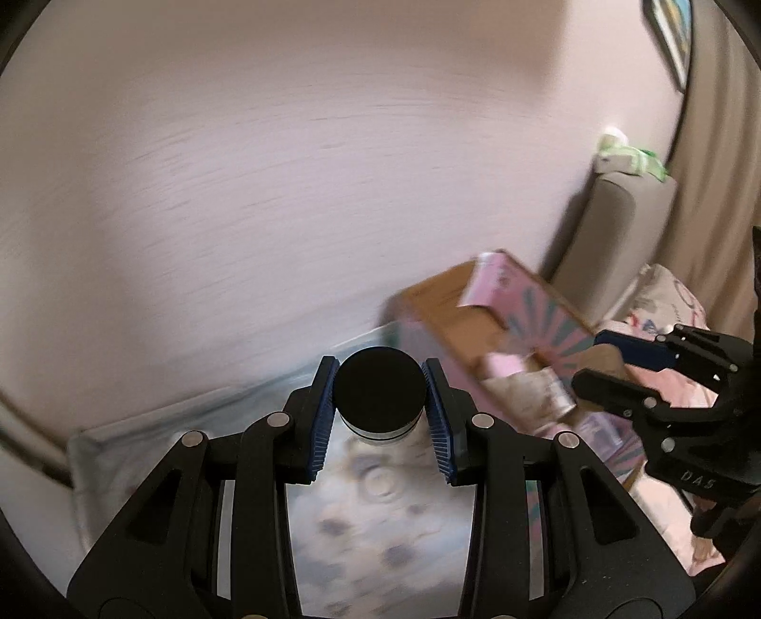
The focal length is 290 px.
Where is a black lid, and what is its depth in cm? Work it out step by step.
Location: (379, 385)
Endpoints: (379, 346), (379, 440)
Apparent size = 440 - 346 = 94 px
Physical size ≈ 3.6 cm
Depth = focal length * physical size / apparent size = 290 * 3.6 / 94 = 11.1 cm
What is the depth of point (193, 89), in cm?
10.3
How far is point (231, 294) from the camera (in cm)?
21.1
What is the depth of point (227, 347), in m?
0.243
